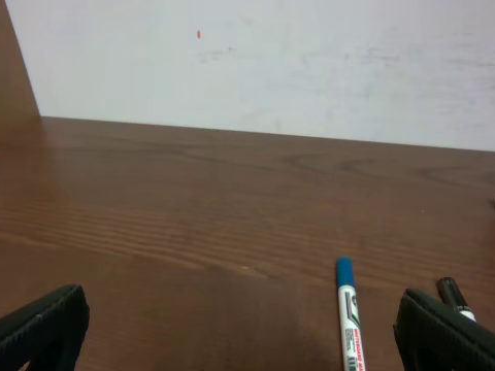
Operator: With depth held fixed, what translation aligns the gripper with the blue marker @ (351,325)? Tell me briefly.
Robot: Shift 8.8 centimeters to the right and 14.1 centimeters down.
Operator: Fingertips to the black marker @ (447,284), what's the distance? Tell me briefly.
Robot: About 28.8 centimeters straight-line.
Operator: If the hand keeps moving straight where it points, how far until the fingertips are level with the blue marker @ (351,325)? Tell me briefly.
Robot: About 11.7 centimeters, forward only.
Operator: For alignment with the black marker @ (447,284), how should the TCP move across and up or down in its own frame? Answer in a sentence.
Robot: Move the gripper 19.0 centimeters to the right and 14.3 centimeters down.
